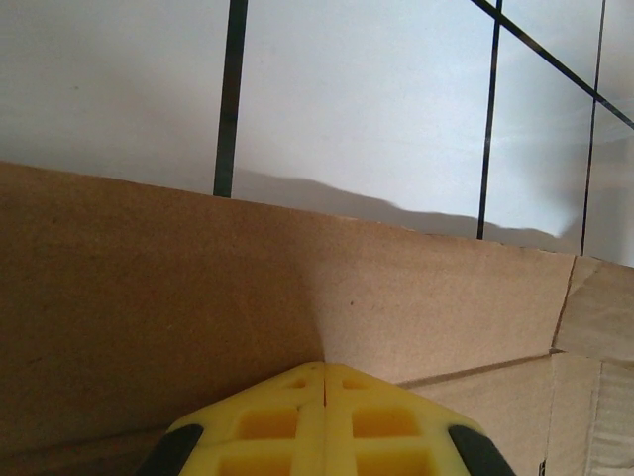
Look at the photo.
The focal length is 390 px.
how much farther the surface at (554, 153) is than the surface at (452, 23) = 0.051 metres
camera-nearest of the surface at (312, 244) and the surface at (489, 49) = The surface at (312, 244)
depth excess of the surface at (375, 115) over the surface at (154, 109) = 0.035 metres
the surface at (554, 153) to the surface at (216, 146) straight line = 0.162 metres
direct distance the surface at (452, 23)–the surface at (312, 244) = 0.092 metres
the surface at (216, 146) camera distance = 0.080 metres
